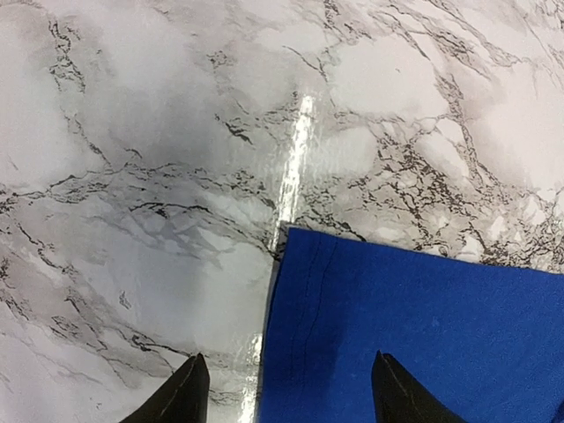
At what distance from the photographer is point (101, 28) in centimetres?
8.6

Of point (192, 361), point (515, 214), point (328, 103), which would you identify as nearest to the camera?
point (192, 361)

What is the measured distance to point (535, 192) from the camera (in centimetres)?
13.9

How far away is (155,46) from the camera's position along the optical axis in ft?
0.304

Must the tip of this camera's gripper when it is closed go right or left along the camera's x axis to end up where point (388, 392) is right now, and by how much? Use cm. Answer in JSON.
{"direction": "right", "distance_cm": 2.9}

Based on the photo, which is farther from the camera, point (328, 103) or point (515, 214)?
point (515, 214)

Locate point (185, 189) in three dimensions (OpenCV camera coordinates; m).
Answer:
(-0.037, -0.010, 0.103)

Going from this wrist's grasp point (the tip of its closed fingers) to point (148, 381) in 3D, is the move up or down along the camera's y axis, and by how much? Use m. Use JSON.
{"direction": "down", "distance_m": 0.021}

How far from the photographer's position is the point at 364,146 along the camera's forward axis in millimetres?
113

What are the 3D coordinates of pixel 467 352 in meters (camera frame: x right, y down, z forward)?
(0.106, 0.079, 0.141)

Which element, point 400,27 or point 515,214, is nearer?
point 400,27

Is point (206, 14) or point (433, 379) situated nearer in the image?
point (206, 14)

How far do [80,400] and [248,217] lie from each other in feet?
0.422

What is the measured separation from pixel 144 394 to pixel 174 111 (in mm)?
124

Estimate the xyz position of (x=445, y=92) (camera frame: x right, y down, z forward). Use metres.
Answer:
(0.074, -0.058, 0.118)

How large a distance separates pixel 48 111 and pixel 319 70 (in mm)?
111

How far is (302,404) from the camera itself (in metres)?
0.123

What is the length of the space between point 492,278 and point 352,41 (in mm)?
141

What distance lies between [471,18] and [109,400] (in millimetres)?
272

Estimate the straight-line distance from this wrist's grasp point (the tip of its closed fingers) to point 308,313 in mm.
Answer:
30

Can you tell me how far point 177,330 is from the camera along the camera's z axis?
0.109 metres

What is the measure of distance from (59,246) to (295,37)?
12.6 cm

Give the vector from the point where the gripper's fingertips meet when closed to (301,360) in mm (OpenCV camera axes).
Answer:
(5, 10, 29)

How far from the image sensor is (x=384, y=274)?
121 millimetres

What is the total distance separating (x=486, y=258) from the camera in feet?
0.445

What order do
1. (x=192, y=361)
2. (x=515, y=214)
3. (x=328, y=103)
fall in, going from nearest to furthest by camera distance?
(x=192, y=361) < (x=328, y=103) < (x=515, y=214)

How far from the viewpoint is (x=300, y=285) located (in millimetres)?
116
